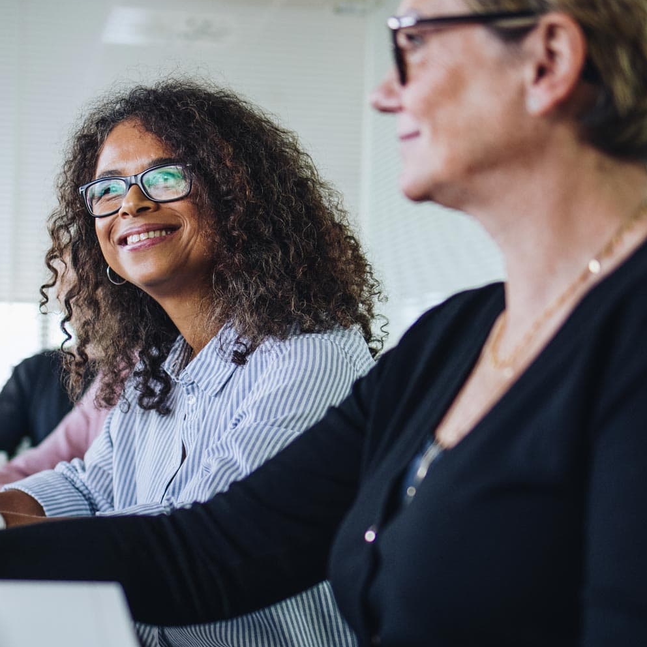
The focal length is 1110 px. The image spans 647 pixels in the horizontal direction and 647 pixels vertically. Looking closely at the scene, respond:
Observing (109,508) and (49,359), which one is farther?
(49,359)

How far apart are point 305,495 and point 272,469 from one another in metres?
0.06

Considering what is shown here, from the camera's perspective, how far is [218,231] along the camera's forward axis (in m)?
1.87

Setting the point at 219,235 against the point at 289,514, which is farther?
the point at 219,235

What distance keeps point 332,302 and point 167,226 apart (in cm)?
30

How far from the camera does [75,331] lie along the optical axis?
2.18 metres

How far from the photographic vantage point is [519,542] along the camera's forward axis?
733 mm

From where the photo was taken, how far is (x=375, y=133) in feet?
19.1

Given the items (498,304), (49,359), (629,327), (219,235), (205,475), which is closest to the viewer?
(629,327)

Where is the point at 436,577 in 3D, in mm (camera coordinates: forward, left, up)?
(765, -78, -176)

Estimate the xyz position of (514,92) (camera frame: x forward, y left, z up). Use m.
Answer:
(0.86, -0.15, 0.18)

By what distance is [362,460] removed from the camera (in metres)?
1.06

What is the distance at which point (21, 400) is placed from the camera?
3.51 meters

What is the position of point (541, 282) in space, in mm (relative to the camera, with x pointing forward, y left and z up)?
(882, -172, 32)

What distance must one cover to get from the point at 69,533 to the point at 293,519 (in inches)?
8.7

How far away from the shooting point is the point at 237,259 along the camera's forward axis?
182 centimetres

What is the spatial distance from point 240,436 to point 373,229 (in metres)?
4.40

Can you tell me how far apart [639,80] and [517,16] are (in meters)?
0.10

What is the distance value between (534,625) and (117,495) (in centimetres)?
121

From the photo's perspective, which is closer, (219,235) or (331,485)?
(331,485)

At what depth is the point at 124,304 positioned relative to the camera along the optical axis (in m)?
2.05

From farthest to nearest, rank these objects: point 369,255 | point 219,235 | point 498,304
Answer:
point 369,255 > point 219,235 > point 498,304

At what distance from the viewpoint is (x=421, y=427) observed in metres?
0.93
